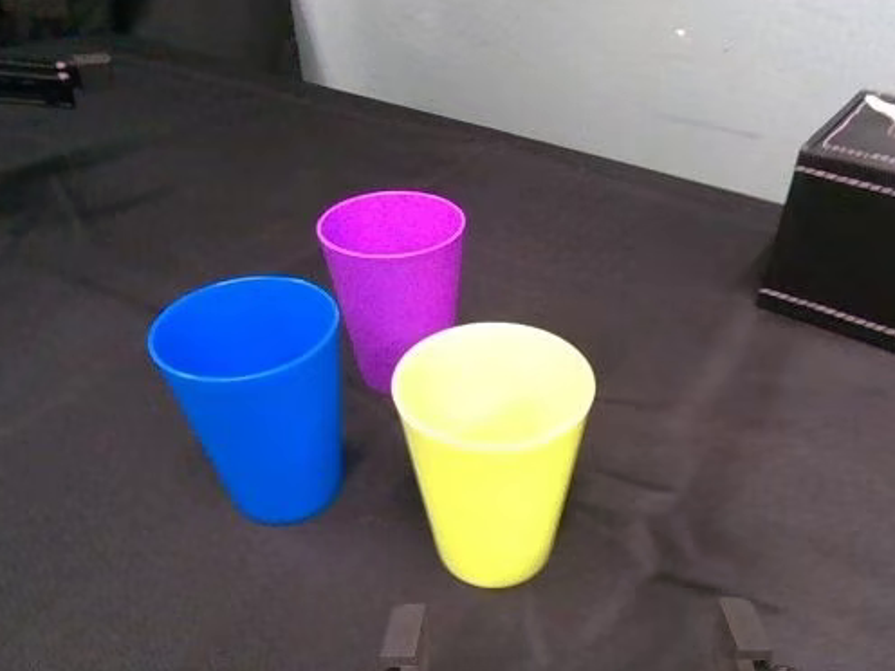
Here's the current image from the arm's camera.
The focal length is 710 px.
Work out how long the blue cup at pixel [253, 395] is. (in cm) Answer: 9.4
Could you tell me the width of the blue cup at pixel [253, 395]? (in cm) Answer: 5.5
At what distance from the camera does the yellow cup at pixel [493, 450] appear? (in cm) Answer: 20.2
